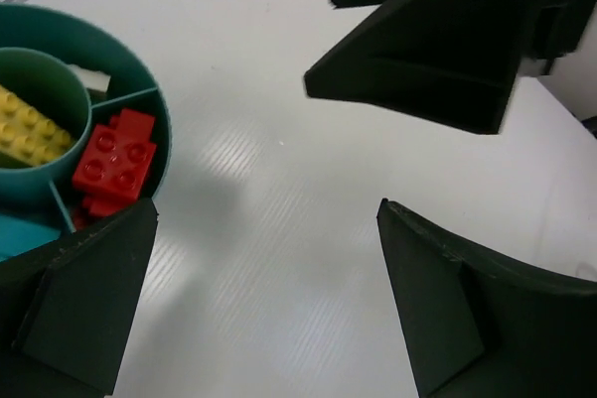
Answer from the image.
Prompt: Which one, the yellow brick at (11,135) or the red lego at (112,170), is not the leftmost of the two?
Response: The red lego.

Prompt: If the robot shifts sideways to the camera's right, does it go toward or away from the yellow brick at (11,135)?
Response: Away from.

